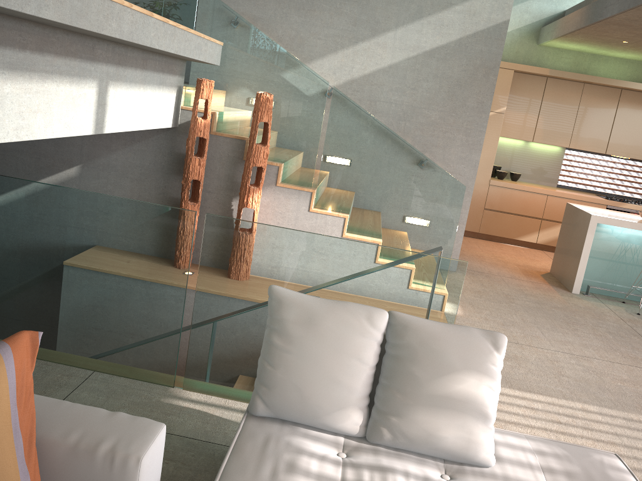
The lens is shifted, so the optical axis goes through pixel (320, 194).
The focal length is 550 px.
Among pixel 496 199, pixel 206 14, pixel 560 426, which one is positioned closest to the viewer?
pixel 560 426

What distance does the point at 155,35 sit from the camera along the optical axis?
10.9 ft

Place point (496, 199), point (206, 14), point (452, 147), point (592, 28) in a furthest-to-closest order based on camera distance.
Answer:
point (496, 199) > point (592, 28) > point (452, 147) > point (206, 14)

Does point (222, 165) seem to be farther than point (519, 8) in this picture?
No

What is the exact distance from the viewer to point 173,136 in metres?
4.86

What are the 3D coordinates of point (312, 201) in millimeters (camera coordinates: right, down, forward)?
(-74, 69, 4819)

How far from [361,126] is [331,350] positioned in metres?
2.93

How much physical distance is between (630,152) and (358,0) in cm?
481

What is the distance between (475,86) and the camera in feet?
19.4

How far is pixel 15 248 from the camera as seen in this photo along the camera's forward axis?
9.66ft

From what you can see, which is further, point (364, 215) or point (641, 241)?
point (641, 241)

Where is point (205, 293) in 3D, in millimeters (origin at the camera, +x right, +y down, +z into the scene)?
(-600, 516, 2875)

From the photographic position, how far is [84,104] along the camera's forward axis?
3.23 metres

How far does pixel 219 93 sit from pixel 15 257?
2375 millimetres

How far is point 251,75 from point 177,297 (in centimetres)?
247

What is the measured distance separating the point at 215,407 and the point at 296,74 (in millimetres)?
2873

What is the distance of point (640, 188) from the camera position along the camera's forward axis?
8.59m

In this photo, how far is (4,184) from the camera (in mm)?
2895

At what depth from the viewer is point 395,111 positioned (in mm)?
6020

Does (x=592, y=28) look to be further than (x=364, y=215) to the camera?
Yes

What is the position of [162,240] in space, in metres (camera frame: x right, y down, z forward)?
(-0.82, 0.24, 2.86)

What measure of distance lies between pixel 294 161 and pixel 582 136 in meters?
5.16

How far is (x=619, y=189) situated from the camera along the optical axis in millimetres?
8620
